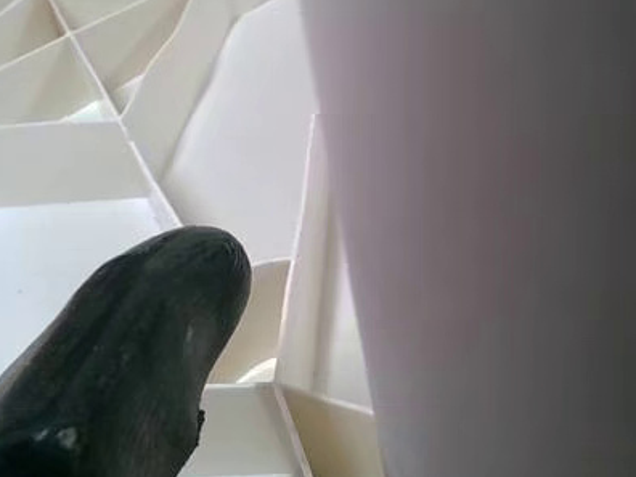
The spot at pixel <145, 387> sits 0.069 m from the camera.
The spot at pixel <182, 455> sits 0.077 m from the camera.
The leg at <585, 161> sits 0.050 m from the camera.
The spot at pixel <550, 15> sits 0.046 m from the camera.
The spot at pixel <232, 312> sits 0.090 m from the camera.
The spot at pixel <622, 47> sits 0.045 m from the camera.
